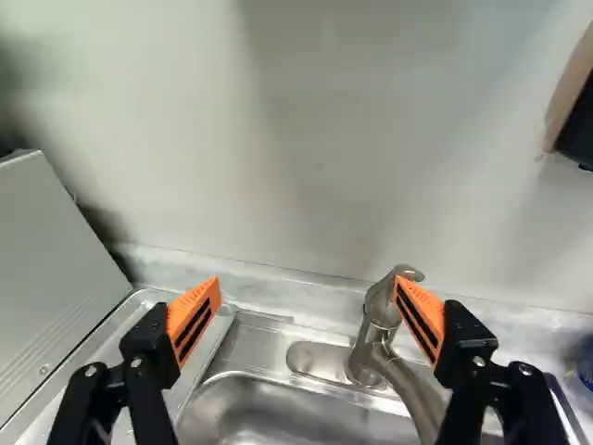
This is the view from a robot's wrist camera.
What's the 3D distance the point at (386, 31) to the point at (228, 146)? 21.9 cm
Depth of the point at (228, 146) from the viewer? 30.1 cm
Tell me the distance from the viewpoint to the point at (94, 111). 31.1 cm
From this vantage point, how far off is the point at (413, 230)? 31.7 cm
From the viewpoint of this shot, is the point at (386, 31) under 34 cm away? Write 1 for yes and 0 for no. 1
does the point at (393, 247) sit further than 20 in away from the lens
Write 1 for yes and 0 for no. 0
